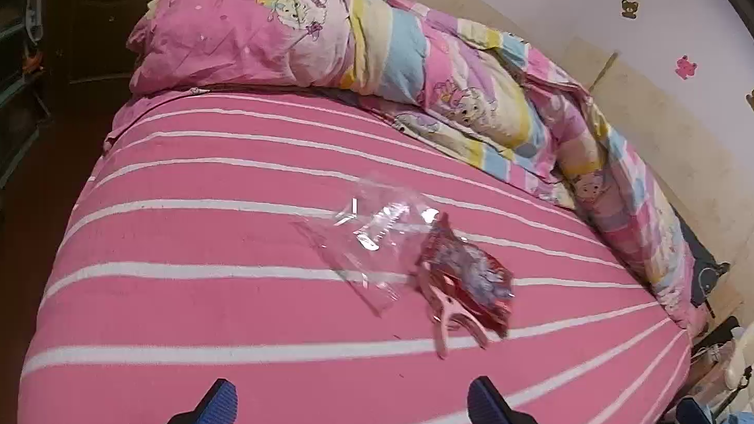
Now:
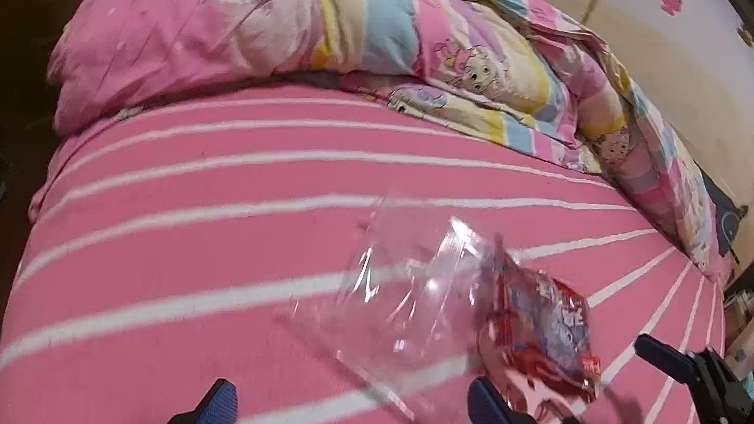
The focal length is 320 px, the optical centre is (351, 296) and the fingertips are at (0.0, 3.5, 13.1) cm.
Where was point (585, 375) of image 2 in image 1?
[498, 311]
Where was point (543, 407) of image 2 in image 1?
[457, 319]
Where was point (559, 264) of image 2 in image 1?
[499, 251]
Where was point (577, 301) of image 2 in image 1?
[503, 271]
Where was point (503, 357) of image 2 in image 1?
[431, 280]
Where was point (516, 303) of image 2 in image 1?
[450, 256]
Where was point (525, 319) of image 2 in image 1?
[452, 263]
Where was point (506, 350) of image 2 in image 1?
[434, 276]
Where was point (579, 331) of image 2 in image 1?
[497, 286]
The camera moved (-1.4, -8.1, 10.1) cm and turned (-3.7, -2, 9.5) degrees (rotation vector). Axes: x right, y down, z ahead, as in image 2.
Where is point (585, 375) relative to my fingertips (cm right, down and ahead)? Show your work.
Same point in image 1: (498, 311)
Lens distortion: too large to triangulate
Depth by eye: about 17.2 cm
Right of the camera: about 16.2 cm
Down from the camera: about 5.5 cm
From the fingertips = (right, down, depth) - fingertips = (16.2, 5.5, 17.2) - (0.0, 3.5, 13.1) = (16.2, 2.0, 4.1) cm
Between the fingers? no
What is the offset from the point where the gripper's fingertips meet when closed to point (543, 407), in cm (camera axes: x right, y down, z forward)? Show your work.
Same point in image 1: (457, 319)
Lens distortion: too large to triangulate
Depth by eye: about 16.6 cm
Right of the camera: about 12.1 cm
Down from the camera: about 7.0 cm
From the fingertips = (right, down, depth) - fingertips = (12.1, 7.0, 16.6) - (0.0, 3.5, 13.1) = (12.1, 3.5, 3.5) cm
Between the fingers? no
